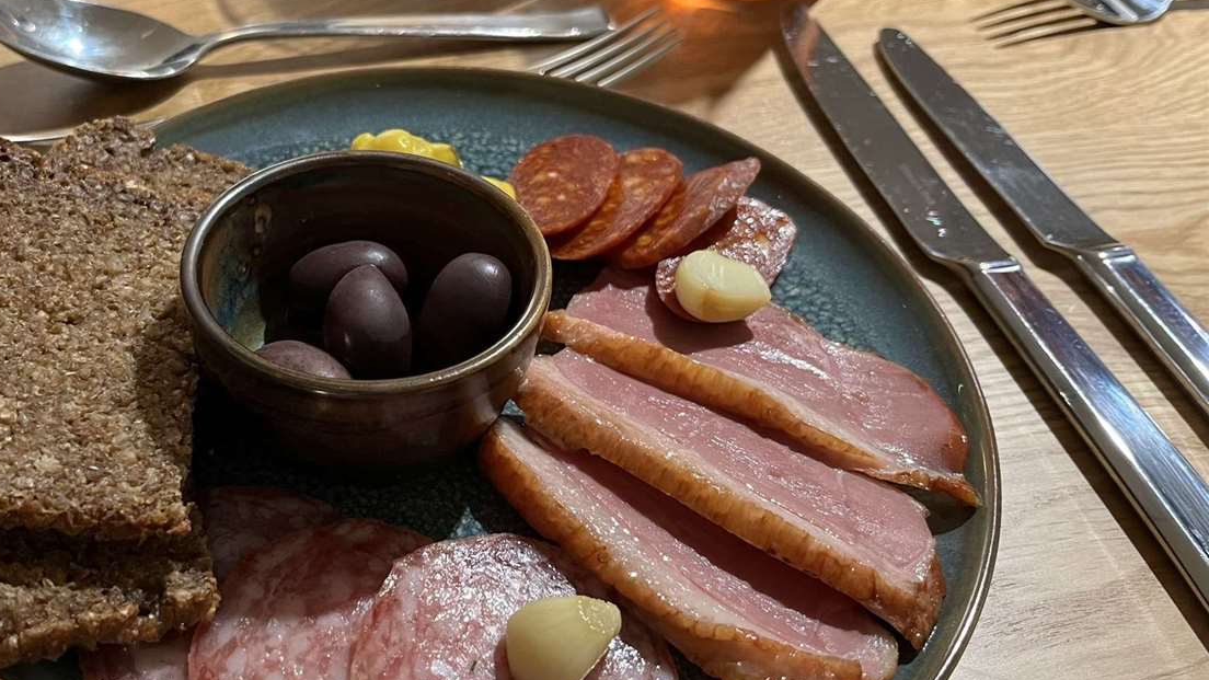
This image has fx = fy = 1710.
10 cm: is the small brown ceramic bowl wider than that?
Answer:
nope
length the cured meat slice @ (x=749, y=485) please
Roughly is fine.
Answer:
My estimate is 12 cm.
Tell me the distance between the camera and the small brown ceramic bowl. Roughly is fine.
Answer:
Roughly 45 cm from the viewpoint.
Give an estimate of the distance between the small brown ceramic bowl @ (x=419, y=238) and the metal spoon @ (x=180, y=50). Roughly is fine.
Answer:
About 16 cm.
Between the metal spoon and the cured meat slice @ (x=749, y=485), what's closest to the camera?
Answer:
The cured meat slice, it seems.
